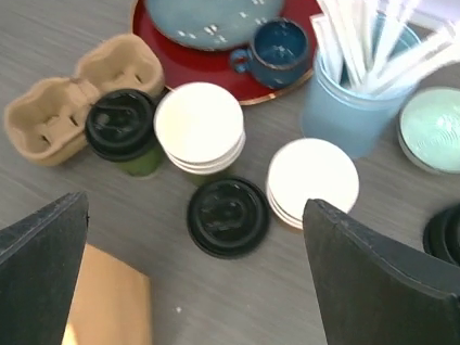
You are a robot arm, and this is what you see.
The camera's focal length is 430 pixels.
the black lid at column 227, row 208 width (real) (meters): 0.08
